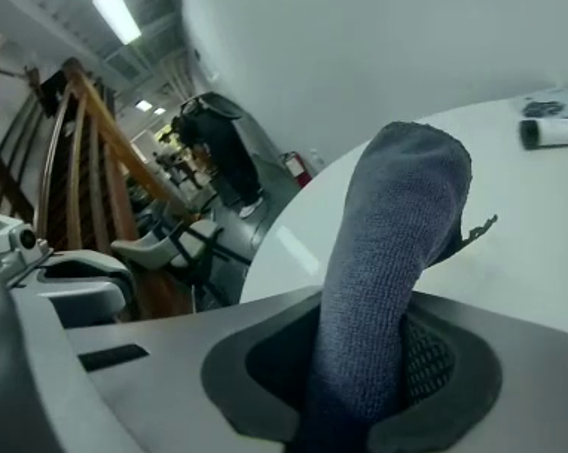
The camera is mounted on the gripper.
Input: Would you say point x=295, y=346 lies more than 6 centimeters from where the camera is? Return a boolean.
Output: true
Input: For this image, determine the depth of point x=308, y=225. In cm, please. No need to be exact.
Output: 35 centimeters
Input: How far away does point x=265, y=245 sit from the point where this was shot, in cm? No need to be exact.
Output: 38 centimeters
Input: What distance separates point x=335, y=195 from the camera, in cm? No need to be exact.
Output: 36 centimeters
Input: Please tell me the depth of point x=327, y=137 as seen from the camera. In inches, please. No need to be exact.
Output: 43 inches
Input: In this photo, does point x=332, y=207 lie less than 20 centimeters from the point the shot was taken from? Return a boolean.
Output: false
